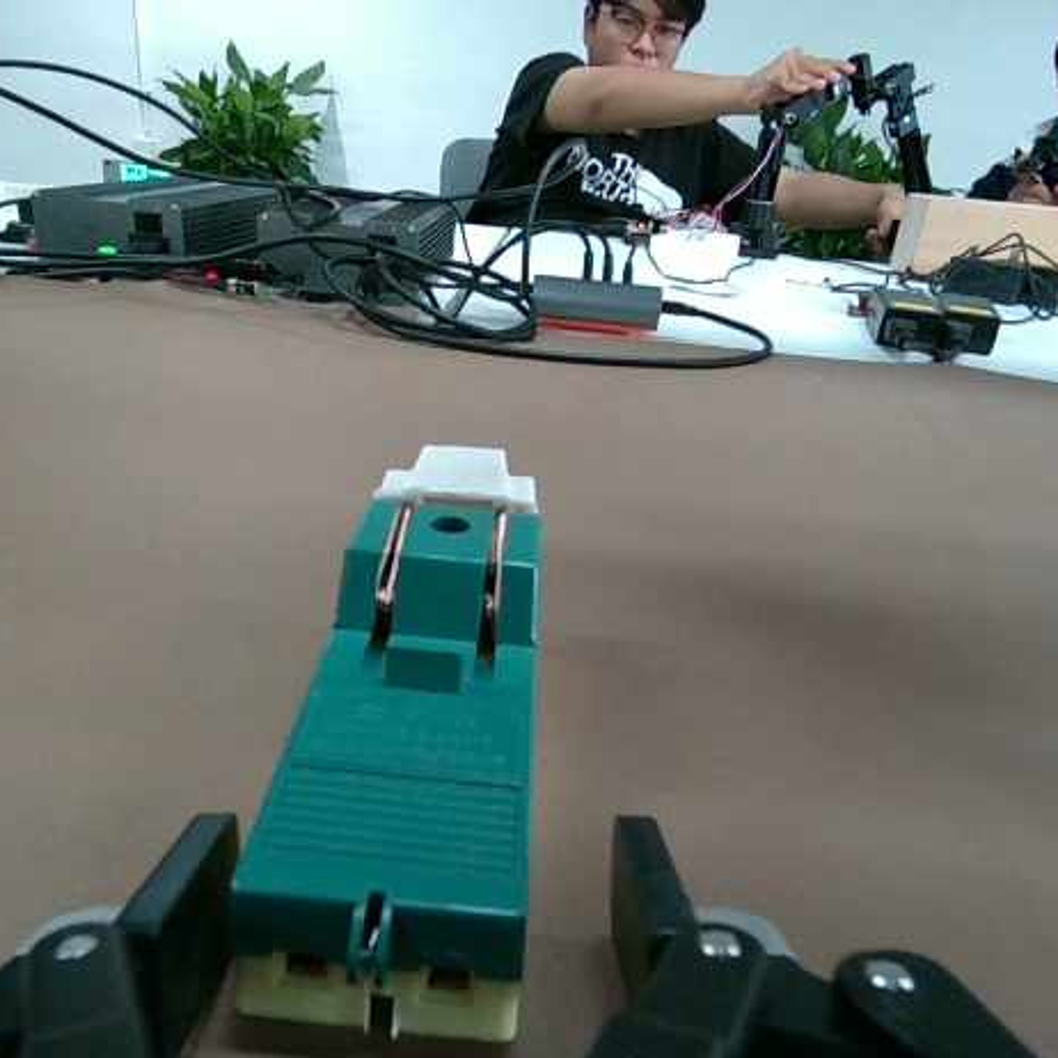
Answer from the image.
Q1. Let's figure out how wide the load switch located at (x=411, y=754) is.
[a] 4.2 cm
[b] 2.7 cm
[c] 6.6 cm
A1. [a] 4.2 cm

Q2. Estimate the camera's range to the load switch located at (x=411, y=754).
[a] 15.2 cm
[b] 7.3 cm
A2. [a] 15.2 cm

